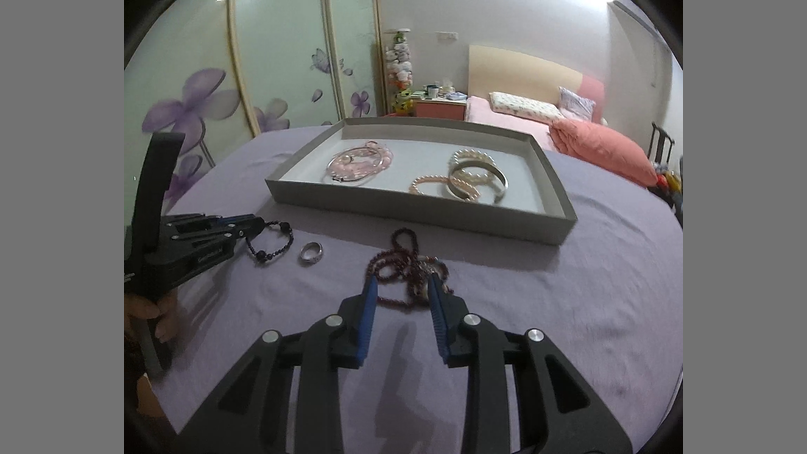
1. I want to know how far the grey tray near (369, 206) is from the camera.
19.4 centimetres.
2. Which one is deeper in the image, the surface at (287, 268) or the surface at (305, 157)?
The surface at (305, 157).
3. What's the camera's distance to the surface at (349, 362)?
6.1 centimetres.
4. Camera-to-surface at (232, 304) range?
13.7 centimetres.
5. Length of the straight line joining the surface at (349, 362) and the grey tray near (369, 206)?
14.8 centimetres.
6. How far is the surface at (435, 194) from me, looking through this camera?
22.3 centimetres.
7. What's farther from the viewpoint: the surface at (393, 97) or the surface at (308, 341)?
The surface at (393, 97).
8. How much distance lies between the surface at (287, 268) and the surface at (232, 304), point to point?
6.7 centimetres.
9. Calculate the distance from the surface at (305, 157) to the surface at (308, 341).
28.0 centimetres.
